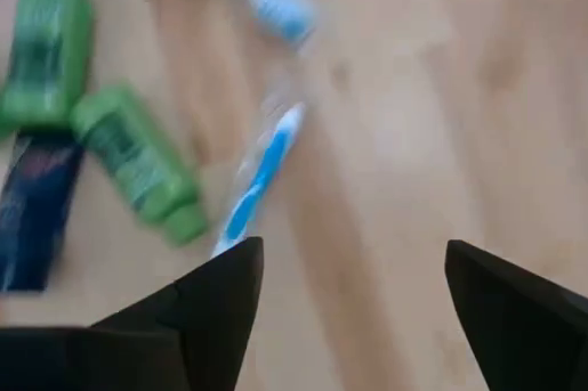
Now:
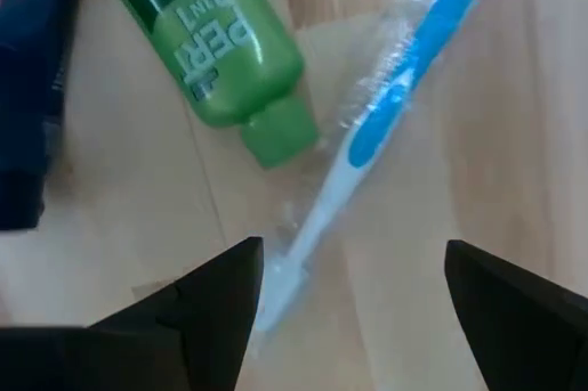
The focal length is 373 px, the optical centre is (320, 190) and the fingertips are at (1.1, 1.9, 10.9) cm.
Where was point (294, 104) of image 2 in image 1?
[190, 208]
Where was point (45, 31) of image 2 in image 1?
[59, 186]
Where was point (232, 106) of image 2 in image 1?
[157, 212]
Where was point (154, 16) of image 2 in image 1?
[116, 170]
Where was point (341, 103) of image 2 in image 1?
[223, 211]
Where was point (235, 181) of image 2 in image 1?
[166, 258]
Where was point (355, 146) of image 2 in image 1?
[227, 231]
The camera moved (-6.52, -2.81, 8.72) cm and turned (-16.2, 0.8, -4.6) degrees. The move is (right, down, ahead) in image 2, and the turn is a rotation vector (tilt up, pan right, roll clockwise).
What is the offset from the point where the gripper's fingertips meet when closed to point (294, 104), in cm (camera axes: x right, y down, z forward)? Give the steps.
Match in image 1: (190, 208)
Lens distortion: small
Corrected for the turn = (190, 208) rotated by (16.2, -0.8, 4.6) degrees = (183, 90)
Shift in x = 183 - 294 = -111 px
Pixels from centre = 183 - 320 = -137 px
Depth = (focal length * move right - pixels from centre * move ahead) / shift = (373 * (-6.52) - (-137) * 8.72) / (-111) = (-2431.96 - (-1194.64)) / (-111) = -1237.32 / (-111) = 11.1 cm
Right of the camera = (x - centre x) * depth / focal length = (294 - 320) * 11.1 / 373 = -0.8 cm
Down from the camera = (y - centre y) * depth / focal length = (104 - 190) * 11.1 / 373 = -2.6 cm
From the fingertips = (right, down, depth) - fingertips = (-0.8, -2.6, 11.1) - (1.1, 1.9, 10.9) = (-1.9, -4.5, 0.2) cm
Is that point where the fingertips would close? no
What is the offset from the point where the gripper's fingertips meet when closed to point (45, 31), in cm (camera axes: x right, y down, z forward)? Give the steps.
Match in image 1: (59, 186)
Lens distortion: small, but the shift is too small to rely on once the turn is undone
Estimated depth ≈ 11.4 cm
Right of the camera = (x - centre x) * depth / focal length = (45 - 320) * 11.4 / 373 = -8.4 cm
Down from the camera = (y - centre y) * depth / focal length = (31 - 190) * 11.4 / 373 = -4.9 cm
From the fingertips = (right, down, depth) - fingertips = (-8.4, -4.9, 11.4) - (1.1, 1.9, 10.9) = (-9.5, -6.8, 0.5) cm
Is that point where the fingertips would close? no
